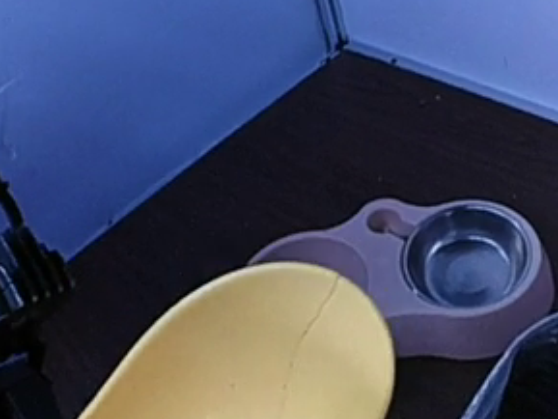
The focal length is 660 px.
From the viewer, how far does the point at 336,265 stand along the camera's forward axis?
2.107 ft

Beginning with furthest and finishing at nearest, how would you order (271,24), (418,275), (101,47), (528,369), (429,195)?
(271,24) → (101,47) → (429,195) → (418,275) → (528,369)

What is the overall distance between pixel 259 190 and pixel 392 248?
236 mm

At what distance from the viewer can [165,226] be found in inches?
31.22

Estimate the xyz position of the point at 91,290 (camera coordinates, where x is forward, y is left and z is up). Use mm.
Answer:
(747, 219, -97)

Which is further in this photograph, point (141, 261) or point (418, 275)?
point (141, 261)

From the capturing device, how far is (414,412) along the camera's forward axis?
53.9cm

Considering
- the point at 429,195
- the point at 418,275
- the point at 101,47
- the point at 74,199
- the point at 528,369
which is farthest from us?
the point at 74,199

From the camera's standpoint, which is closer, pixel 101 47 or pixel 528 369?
pixel 528 369

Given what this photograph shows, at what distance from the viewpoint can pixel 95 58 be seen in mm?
777

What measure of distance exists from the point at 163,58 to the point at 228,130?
16.7cm

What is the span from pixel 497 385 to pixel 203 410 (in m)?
0.10

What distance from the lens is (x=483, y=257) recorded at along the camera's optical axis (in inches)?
24.17

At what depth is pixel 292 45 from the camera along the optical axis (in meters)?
0.98

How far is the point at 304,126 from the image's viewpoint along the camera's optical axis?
86.2 centimetres

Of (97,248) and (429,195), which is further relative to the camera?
(97,248)

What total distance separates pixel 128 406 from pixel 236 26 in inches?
31.01

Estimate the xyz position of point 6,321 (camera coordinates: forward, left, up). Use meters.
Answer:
(0.171, 0.076, -0.032)

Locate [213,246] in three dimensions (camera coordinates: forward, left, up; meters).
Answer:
(0.748, 0.075, -0.042)

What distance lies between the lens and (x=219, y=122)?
94.8cm

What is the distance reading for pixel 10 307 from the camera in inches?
6.63

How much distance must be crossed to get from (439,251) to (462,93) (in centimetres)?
29.2

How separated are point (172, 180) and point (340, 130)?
228 mm
